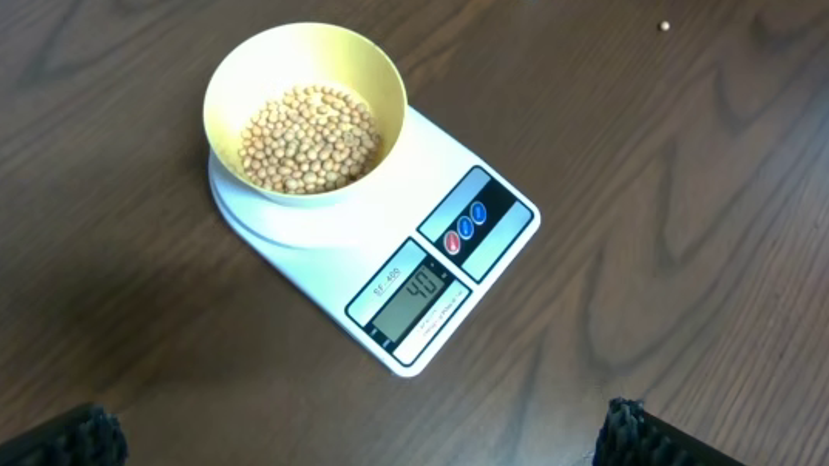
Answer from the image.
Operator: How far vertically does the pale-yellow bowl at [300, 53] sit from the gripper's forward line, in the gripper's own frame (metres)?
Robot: up 0.050
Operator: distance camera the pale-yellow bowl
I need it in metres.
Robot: 0.325
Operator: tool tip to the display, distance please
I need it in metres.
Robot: 0.231
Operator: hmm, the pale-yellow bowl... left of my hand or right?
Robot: left
